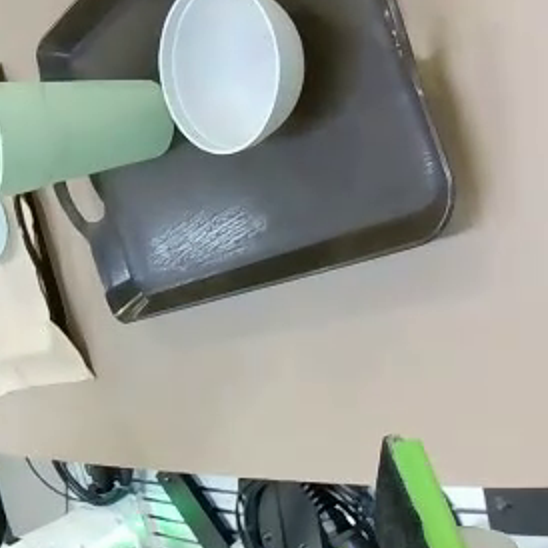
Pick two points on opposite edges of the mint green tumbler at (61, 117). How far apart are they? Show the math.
Real span ≈ 7.0 cm
Endpoints: (58, 82), (68, 178)
Apparent span = √((68 - 58)² + (178 - 82)²) = 97 px
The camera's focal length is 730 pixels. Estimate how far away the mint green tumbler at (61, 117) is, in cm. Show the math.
Distance = focal length × real span / apparent span = 730 × 7.0 / 97 = 52.7 cm
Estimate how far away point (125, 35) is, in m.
0.605
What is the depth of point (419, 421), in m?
0.457
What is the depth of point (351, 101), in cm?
44.0
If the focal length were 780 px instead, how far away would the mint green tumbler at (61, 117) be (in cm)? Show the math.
Distance = focal length × real span / apparent span = 780 × 7.0 / 97 = 56.3 cm
